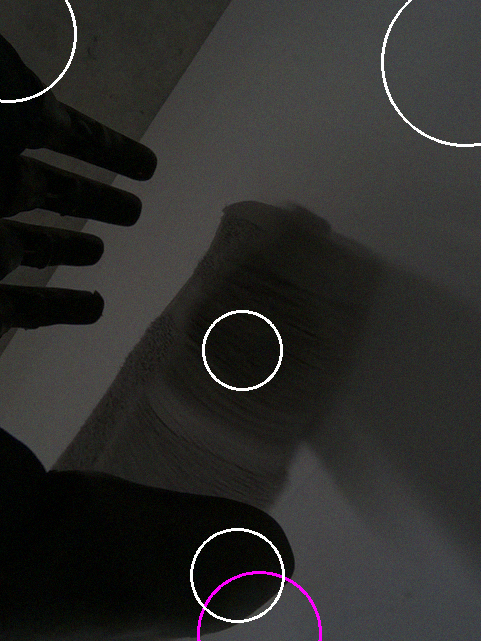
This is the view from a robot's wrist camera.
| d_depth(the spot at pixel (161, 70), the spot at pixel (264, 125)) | 12.1 cm |
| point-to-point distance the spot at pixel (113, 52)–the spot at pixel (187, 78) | 9.9 cm |
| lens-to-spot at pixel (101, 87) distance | 52.2 cm |
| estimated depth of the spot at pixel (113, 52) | 50.8 cm |
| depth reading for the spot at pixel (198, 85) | 51.5 cm |
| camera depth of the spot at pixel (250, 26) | 48.9 cm |
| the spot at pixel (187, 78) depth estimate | 53.9 cm |
